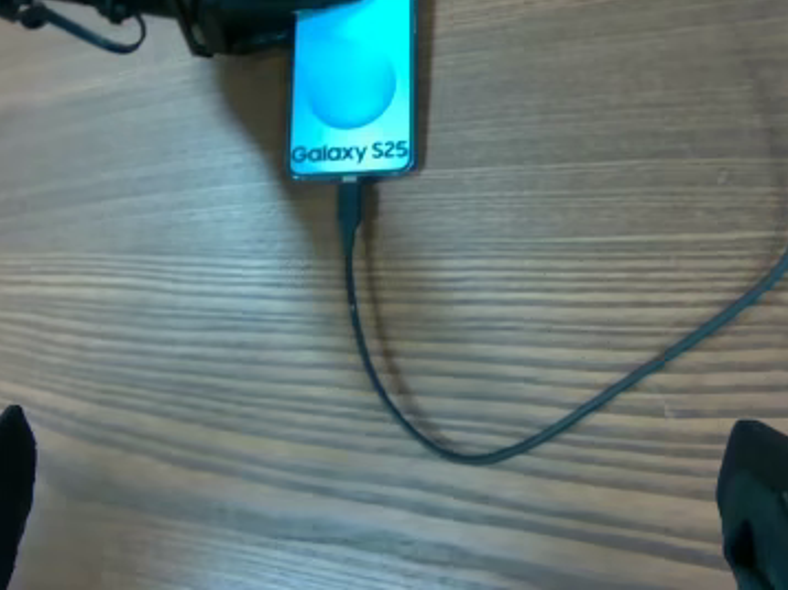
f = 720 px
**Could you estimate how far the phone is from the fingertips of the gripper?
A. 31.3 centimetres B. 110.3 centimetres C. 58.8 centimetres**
A

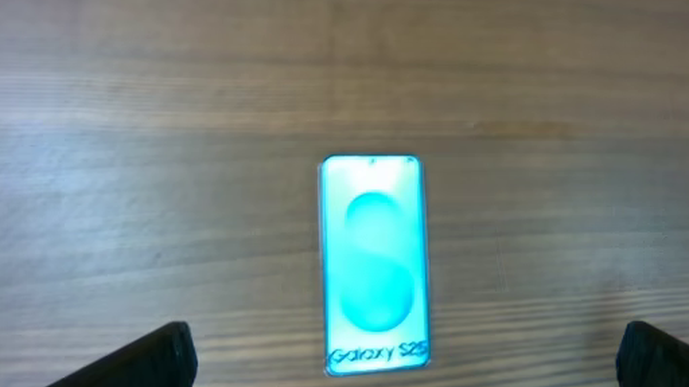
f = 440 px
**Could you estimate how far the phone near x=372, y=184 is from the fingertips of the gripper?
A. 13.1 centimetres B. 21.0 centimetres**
B

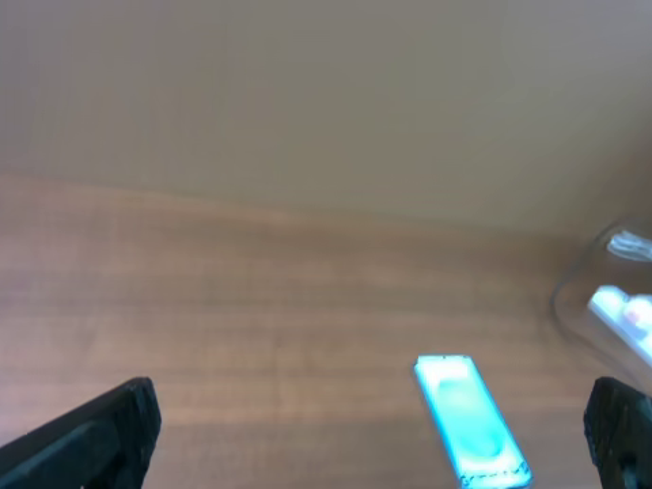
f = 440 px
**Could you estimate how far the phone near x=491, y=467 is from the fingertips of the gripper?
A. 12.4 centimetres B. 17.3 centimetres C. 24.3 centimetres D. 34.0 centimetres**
D

